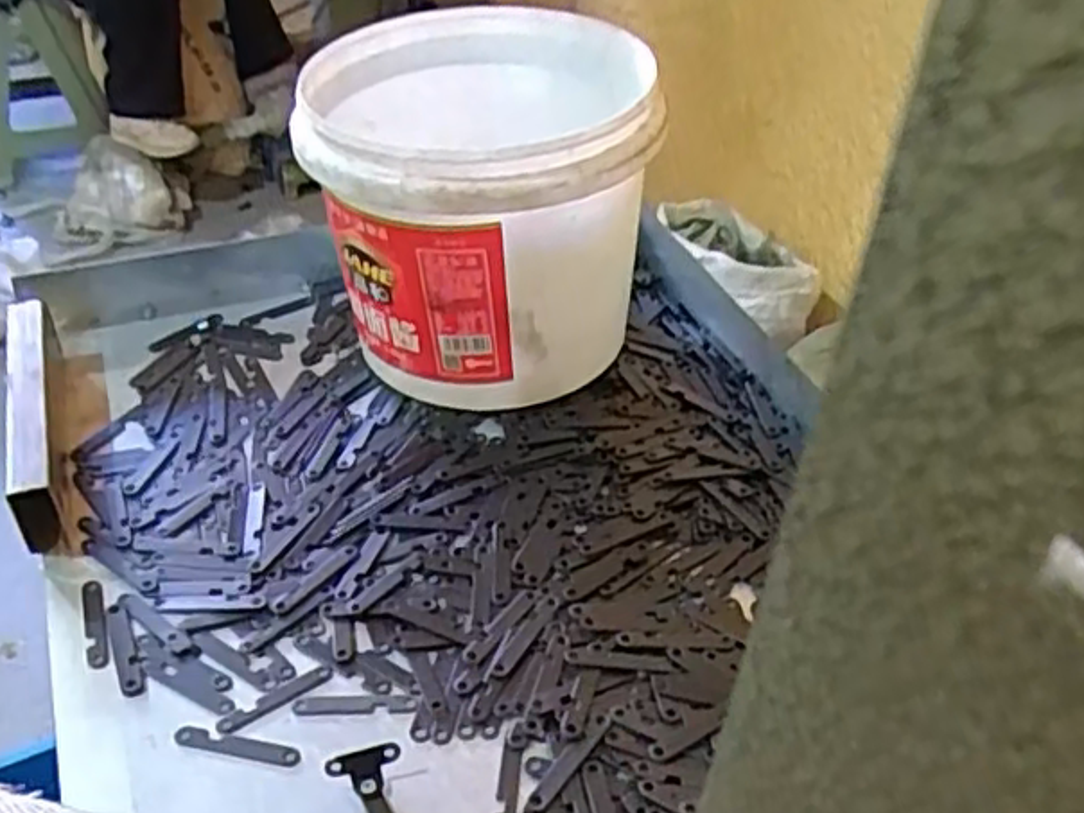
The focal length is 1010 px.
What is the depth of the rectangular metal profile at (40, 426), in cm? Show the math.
Endpoints: (33, 299), (37, 554)
True span ≈ 13.3 cm
Apparent span = √((37 - 33)² + (554 - 299)²) = 255 px
Distance = focal length × true span / apparent span = 1010 × 13.3 / 255 = 52.7 cm
